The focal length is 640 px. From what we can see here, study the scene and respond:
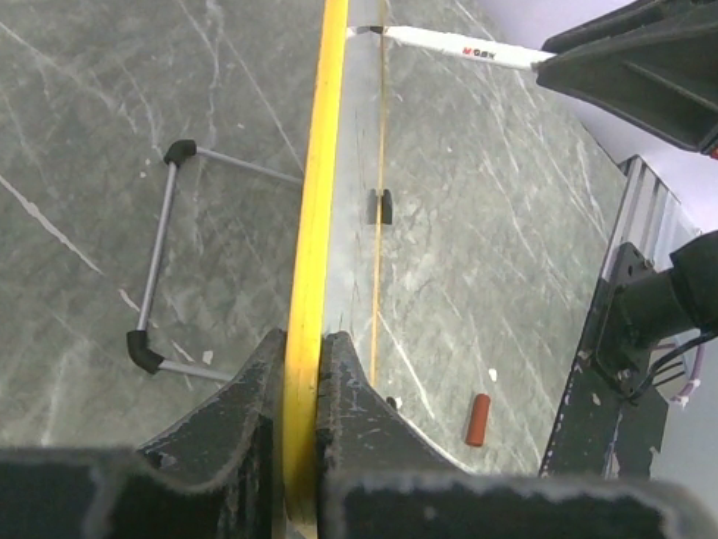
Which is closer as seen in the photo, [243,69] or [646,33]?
[646,33]

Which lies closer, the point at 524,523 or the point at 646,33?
the point at 524,523

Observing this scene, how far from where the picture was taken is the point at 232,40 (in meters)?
0.484

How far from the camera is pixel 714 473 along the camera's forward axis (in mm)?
658

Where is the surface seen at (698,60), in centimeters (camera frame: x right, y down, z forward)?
(14.1, -8.7, 26.8)

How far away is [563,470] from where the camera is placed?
0.512 m

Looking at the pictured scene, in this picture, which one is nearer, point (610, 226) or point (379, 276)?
point (379, 276)

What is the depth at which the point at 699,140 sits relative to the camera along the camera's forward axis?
293mm

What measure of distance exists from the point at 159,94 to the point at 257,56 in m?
0.104

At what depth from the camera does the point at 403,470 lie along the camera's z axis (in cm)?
7.0

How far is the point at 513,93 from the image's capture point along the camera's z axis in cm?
72.3

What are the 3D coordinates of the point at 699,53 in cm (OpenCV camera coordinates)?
(14.1, -8.9, 26.5)

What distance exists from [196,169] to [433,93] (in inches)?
11.71

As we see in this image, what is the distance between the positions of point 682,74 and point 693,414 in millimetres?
516

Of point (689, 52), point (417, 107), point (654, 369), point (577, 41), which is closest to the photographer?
point (689, 52)

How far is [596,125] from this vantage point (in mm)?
843

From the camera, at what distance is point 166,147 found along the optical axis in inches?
16.04

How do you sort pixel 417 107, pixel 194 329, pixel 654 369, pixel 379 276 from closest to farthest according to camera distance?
pixel 194 329
pixel 379 276
pixel 417 107
pixel 654 369

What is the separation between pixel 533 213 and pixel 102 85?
1.397ft

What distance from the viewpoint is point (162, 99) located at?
1.382 feet

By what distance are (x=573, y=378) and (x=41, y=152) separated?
462 millimetres

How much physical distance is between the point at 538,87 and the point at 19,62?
58.3 cm

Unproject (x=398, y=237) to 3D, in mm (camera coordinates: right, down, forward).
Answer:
(31, -26, 509)
